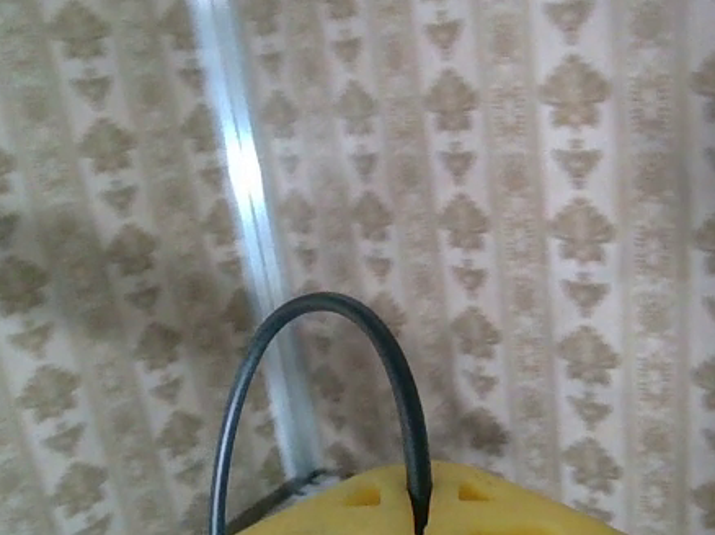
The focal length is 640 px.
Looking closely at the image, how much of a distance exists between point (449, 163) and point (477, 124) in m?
0.059

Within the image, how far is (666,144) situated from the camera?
0.532 m

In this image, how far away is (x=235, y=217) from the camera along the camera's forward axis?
0.944 meters

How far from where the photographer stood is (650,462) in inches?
25.09

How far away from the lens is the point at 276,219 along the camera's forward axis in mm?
947

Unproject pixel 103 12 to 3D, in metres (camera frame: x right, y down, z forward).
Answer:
(-0.303, -0.307, 0.780)

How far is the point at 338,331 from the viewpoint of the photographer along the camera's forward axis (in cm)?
93.1

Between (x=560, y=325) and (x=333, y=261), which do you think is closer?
(x=560, y=325)

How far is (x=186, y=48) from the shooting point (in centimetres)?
86.0

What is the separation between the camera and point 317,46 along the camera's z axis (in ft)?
2.571

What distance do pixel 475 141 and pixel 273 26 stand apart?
0.332 meters

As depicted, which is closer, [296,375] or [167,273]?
[167,273]

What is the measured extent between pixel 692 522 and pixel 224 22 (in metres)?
0.825

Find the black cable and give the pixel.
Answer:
(309,304)

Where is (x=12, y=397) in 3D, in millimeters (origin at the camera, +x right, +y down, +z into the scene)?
(-393, 148, 761)

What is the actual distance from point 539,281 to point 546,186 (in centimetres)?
10.4

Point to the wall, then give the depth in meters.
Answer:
(617, 108), 0.552 meters

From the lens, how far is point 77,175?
2.572 ft

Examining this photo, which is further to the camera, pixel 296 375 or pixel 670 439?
pixel 296 375
